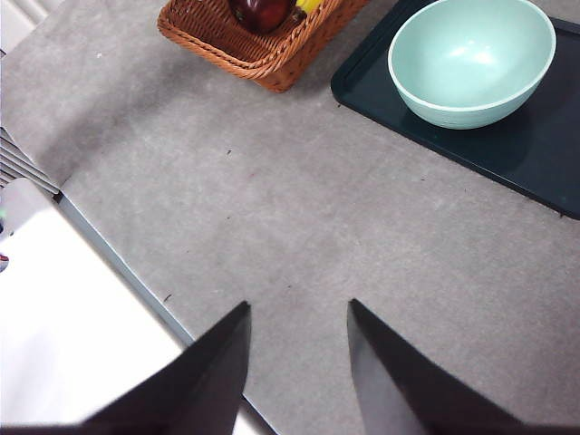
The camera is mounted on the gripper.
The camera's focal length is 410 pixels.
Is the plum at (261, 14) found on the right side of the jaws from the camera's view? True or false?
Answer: False.
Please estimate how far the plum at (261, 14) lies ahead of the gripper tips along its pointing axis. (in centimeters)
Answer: 38.5 centimeters.
